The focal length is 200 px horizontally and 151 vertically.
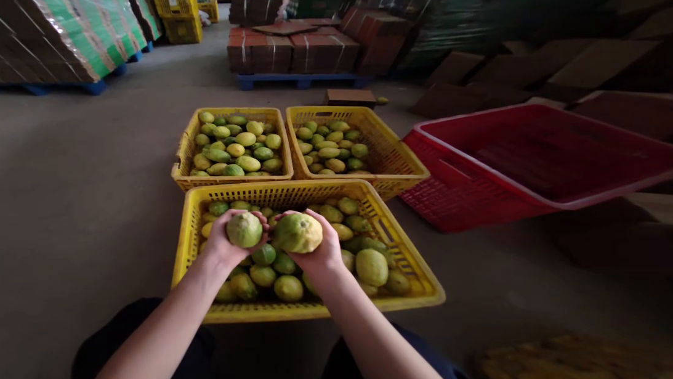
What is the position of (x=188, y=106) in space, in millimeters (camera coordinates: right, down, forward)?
(-971, -783, 1052)

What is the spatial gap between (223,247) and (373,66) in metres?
1.864

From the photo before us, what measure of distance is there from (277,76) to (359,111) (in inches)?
32.83

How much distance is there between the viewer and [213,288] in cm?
22.7

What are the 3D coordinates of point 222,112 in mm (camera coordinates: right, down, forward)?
(-426, -418, 665)

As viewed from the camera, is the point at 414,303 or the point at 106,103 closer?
the point at 414,303

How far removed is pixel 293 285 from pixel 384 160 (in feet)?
2.139

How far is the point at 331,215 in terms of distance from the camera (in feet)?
1.966

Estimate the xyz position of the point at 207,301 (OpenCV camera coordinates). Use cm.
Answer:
(-15.5, 19.5, 22.4)

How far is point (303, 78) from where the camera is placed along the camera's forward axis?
4.421 feet

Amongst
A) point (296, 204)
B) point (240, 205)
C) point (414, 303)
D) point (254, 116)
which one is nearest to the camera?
point (414, 303)

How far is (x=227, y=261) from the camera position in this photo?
24.3 centimetres

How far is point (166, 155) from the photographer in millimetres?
730

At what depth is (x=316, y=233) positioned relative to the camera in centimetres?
28.0

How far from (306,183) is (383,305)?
0.344 meters

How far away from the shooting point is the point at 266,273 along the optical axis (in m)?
0.469

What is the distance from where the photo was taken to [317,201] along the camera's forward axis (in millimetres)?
695

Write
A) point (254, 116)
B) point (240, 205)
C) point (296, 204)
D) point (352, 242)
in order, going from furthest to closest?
point (254, 116) > point (296, 204) > point (352, 242) > point (240, 205)

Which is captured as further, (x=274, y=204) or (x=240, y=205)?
(x=274, y=204)

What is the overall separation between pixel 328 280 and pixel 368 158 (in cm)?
76.6

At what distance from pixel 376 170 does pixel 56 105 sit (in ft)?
6.494

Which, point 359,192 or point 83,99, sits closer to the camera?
point 359,192

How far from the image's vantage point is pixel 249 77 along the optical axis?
47.12 inches
